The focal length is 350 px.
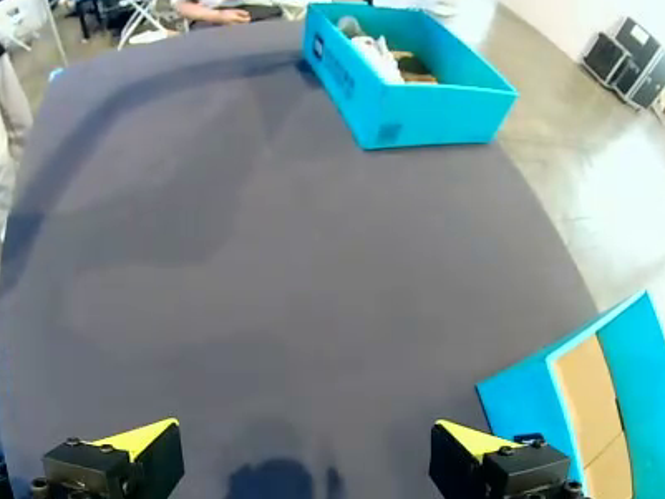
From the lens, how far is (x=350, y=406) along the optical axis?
1.217 feet

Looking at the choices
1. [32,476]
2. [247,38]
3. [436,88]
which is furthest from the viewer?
[247,38]

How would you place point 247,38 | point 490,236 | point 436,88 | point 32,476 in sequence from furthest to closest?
point 247,38, point 490,236, point 436,88, point 32,476

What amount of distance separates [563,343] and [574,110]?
366.2 centimetres

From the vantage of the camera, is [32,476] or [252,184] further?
[252,184]

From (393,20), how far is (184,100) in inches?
20.66

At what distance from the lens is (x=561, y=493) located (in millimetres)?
58

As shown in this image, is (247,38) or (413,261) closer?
(413,261)

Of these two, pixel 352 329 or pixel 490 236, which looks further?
pixel 490 236

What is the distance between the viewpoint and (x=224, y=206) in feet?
1.581

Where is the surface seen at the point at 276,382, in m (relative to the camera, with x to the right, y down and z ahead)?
(-0.064, 0.150, 0.372)

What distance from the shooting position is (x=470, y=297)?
0.471m

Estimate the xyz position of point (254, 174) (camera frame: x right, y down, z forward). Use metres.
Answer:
(-0.117, -0.117, 0.519)

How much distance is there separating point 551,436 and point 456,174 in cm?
45.6

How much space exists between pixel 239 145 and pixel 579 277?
65.3 centimetres

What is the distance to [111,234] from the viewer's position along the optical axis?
43.3 cm

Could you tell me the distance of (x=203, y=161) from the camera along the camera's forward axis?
0.521m

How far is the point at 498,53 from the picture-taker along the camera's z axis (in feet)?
9.718

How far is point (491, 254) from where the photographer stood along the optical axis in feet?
1.701

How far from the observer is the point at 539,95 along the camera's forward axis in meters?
2.662

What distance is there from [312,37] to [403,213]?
0.443 metres

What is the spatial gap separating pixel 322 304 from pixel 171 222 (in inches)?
9.50

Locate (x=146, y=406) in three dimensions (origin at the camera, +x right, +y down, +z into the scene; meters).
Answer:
(-0.213, 0.176, 0.329)
